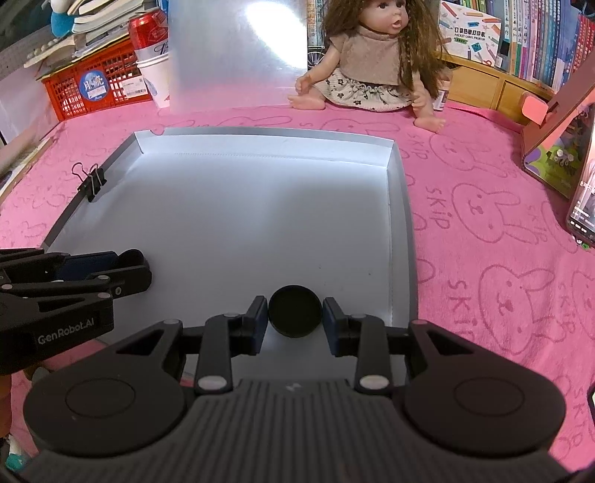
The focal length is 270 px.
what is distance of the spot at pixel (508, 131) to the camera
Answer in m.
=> about 0.341 meters
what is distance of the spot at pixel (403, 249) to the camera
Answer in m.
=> about 0.173 meters
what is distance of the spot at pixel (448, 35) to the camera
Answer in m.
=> about 0.304 meters
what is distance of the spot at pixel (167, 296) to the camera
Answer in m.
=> about 0.183 meters
